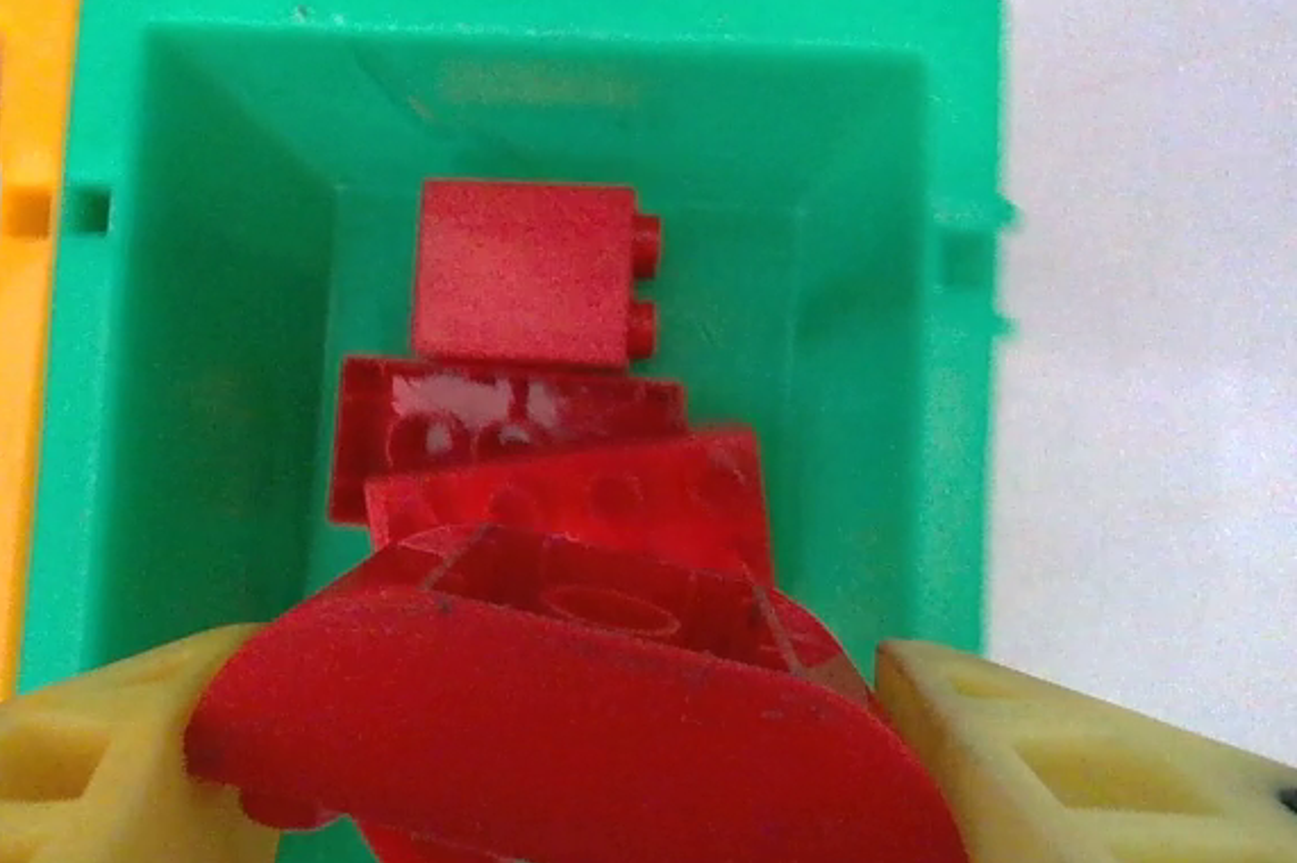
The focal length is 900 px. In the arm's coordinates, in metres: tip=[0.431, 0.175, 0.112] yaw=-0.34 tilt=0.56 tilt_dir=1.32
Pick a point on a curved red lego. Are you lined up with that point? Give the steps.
Curved red lego: at (528, 696)
Spot straight below the gripper: (578, 687)
Gap right in the picture ~ -0.002 m
Gap up in the picture ~ 0.008 m
Picture right, in the arm's axes = (cos(yaw), sin(yaw)) = (cos(-0.34), sin(-0.34)) = (0.943, -0.333)
Picture up, in the arm's axes = (-sin(yaw), cos(yaw)) = (0.333, 0.943)
Move = gap right * picture right + gap up * picture up = -0.002 * (0.943, -0.333) + 0.008 * (0.333, 0.943) = (0.001, 0.008) m
Goal = tip + move = (0.431, 0.175) + (0.001, 0.008) = (0.432, 0.183) m
Length of the move = sqrt(0.001**2 + 0.008**2) = 0.008 m
Lined up (within 0.02 m)? 0.008 < 0.02, so yes
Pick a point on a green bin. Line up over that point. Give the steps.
Green bin: at (164, 278)
Spot straight below the gripper: (578, 687)
Gap right in the picture ~ -0.059 m
Gap up in the picture ~ 0.049 m
Picture right, in the arm's axes = (cos(yaw), sin(yaw)) = (cos(-0.34), sin(-0.34)) = (0.943, -0.333)
Picture up, in the arm's axes = (-sin(yaw), cos(yaw)) = (0.333, 0.943)
Move = gap right * picture right + gap up * picture up = -0.059 * (0.943, -0.333) + 0.049 * (0.333, 0.943) = (-0.039, 0.066) m
Goal = tip + move = (0.431, 0.175) + (-0.039, 0.066) = (0.392, 0.241) m
Length of the move = sqrt((-0.039)**2 + 0.066**2) = 0.077 m
Already lined up (within 0.02 m)? 0.077 >= 0.02, so no
